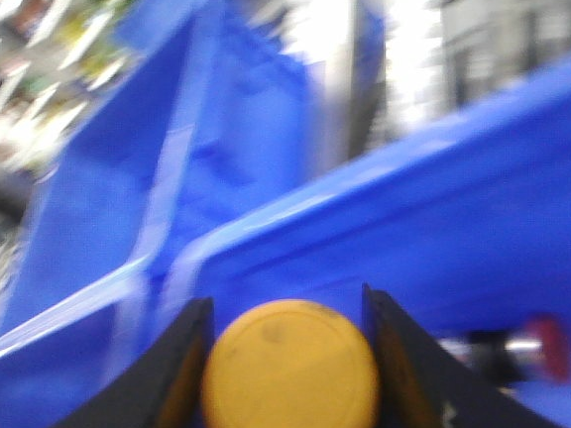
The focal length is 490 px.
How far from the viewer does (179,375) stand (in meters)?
0.08

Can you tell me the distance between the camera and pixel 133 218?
2.679 feet

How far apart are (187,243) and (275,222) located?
0.436 feet

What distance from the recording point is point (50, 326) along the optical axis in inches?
18.29

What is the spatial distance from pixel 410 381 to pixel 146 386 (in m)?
0.04

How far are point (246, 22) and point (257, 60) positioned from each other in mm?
43

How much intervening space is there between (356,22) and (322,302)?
1.227 ft

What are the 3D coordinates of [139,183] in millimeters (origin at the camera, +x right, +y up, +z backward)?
(-253, 52, -842)

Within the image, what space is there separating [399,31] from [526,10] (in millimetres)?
138

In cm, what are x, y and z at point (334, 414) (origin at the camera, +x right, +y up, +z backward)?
(0.9, -3.8, -9.4)

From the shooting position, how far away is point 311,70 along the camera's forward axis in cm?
56.0

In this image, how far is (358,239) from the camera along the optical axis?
268 mm

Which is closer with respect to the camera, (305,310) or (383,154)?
(305,310)

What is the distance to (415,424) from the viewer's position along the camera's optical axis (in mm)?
77

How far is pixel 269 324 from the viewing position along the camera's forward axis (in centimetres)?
10.8

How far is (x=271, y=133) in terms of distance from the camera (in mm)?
479

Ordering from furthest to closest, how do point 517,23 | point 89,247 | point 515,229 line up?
point 89,247, point 517,23, point 515,229

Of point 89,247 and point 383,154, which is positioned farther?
point 89,247

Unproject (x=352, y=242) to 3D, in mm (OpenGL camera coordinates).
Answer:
(37, -16, -272)

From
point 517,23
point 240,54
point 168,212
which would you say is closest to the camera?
point 168,212

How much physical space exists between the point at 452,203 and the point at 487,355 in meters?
0.10

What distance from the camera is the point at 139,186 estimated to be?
0.84 m

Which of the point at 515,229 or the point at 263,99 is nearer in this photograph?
the point at 515,229
